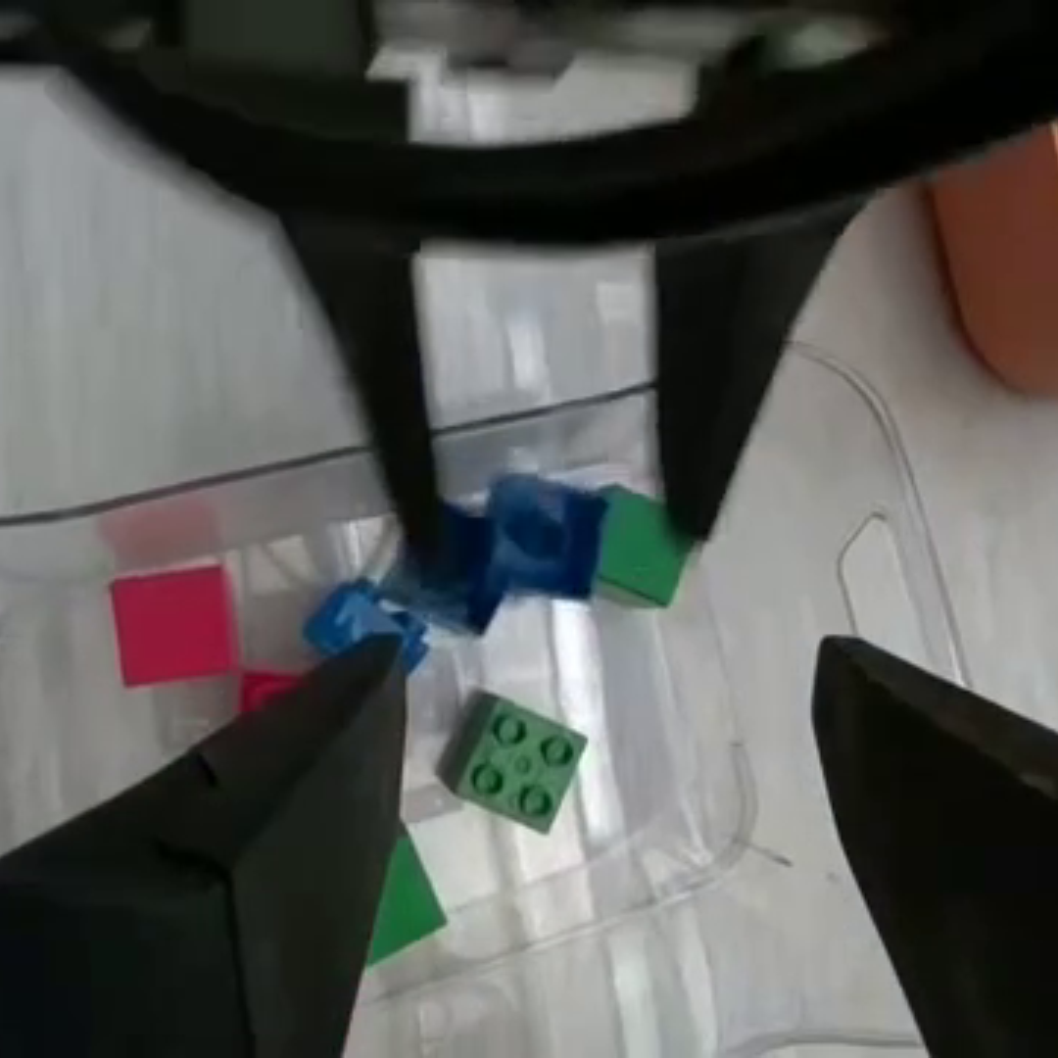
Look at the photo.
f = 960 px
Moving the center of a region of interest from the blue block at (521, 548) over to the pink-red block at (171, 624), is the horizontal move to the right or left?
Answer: left
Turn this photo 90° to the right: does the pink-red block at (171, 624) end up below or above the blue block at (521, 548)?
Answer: above
